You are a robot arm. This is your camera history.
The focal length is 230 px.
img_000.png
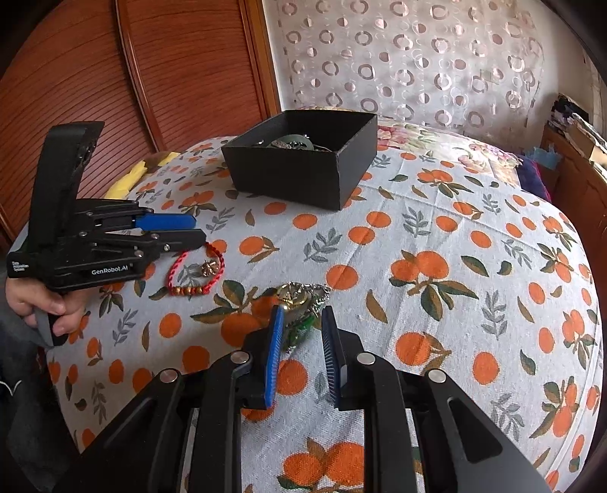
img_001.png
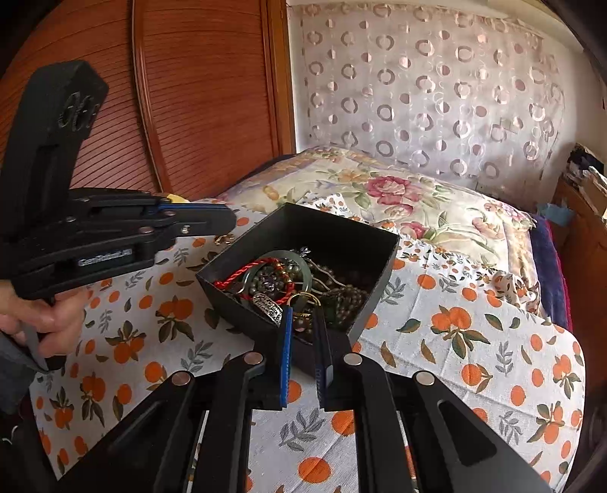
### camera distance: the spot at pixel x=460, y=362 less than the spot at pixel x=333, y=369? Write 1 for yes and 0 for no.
0

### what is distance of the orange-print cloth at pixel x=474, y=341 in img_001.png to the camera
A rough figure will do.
16 centimeters.

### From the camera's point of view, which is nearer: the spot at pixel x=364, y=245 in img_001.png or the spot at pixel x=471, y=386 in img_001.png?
The spot at pixel x=471, y=386 in img_001.png.

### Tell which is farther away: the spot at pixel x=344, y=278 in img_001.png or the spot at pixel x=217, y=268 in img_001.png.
The spot at pixel x=344, y=278 in img_001.png.

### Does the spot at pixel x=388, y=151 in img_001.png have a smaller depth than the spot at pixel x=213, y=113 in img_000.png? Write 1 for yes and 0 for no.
0

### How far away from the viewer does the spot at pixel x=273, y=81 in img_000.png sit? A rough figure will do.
179 centimeters.

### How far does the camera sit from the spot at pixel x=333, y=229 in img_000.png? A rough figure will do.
19 centimeters.

